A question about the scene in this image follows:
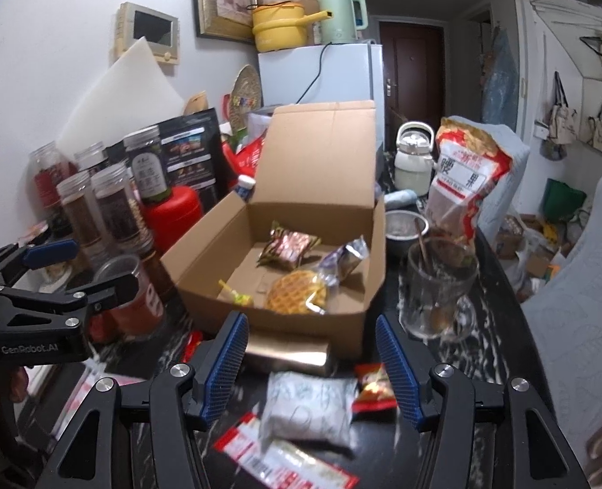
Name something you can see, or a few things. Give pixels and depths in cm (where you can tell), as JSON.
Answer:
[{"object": "small red packet", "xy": [373, 386], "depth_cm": 24.3}, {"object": "dark marbled table", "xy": [495, 366], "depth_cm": 25.8}, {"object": "large cashew bag", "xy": [464, 180], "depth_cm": 37.0}, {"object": "white pillow pack", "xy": [304, 410], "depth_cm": 22.0}, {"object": "red-and-white flat sachet", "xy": [287, 468], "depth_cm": 19.7}, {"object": "glass mug", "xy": [439, 286]}]

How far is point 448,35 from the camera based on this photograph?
2441mm

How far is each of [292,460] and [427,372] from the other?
0.216 metres

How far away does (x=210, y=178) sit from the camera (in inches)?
19.59

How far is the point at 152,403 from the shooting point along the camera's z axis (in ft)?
0.202

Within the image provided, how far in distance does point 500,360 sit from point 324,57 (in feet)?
3.661

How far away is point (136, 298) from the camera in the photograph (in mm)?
326

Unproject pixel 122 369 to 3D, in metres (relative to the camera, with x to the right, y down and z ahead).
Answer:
(-0.264, 0.182, 0.308)

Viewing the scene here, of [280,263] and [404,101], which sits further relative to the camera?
[404,101]

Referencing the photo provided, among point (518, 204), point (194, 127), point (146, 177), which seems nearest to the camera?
point (146, 177)

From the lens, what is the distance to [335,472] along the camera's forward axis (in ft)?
0.624

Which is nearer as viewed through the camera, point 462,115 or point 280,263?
point 280,263

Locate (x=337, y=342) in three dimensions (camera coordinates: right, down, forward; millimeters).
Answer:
(41, 111, 296)

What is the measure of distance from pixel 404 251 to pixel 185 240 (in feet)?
1.155

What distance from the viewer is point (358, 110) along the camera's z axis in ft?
1.686

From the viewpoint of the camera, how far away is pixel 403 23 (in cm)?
258.6

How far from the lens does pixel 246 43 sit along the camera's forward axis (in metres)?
0.973

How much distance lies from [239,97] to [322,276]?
1.988 ft
